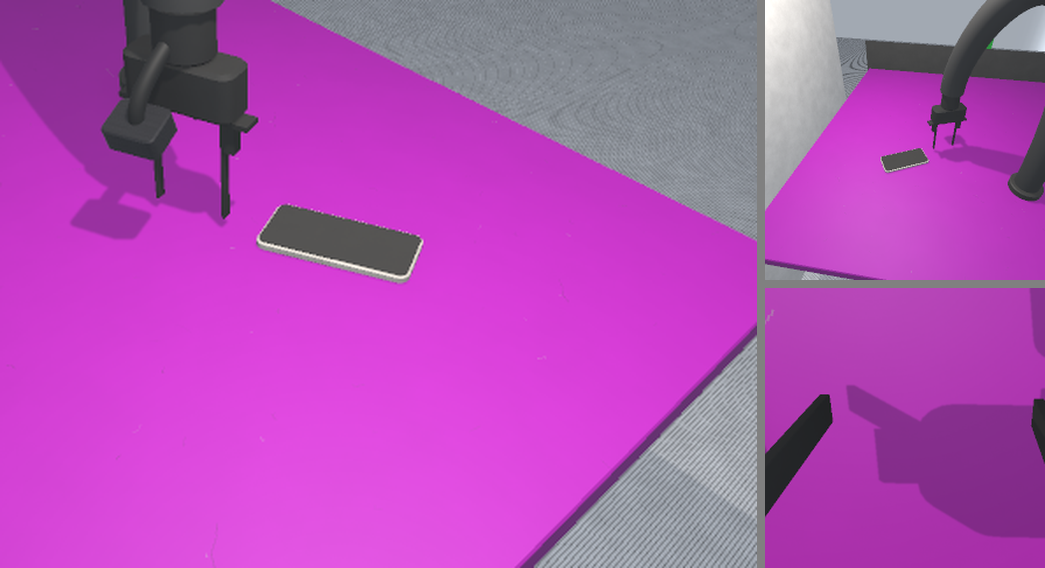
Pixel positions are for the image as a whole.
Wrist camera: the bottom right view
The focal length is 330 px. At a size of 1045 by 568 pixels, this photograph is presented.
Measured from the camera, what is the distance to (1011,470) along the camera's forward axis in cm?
13.5

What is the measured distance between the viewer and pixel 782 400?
13.2 centimetres

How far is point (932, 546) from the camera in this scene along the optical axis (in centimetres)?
16.4

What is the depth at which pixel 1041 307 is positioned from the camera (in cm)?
9.7

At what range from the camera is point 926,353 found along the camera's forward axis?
0.11 meters

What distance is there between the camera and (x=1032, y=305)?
0.10m
